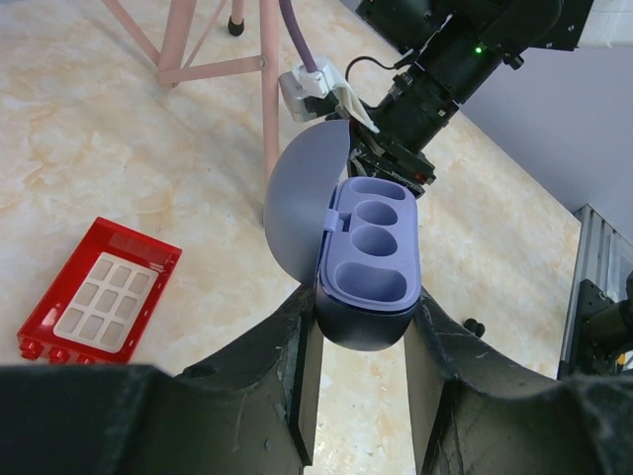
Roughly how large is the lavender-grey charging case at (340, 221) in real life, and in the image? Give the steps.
Real span ≈ 5.8 cm
Endpoints: (290, 143), (407, 325)
Apparent span = √((407 − 290)² + (325 − 143)²) = 216 px
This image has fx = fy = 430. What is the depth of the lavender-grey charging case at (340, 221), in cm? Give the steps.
Distance from the camera = focal length × real span ÷ apparent span = 430 × 5.8 ÷ 216 = 11.5 cm
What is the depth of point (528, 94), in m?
0.755
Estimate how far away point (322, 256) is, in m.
0.113
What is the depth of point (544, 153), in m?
0.802
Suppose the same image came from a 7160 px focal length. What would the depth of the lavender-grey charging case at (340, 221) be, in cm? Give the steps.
Distance from the camera = focal length × real span ÷ apparent span = 7160 × 5.8 ÷ 216 = 192.3 cm
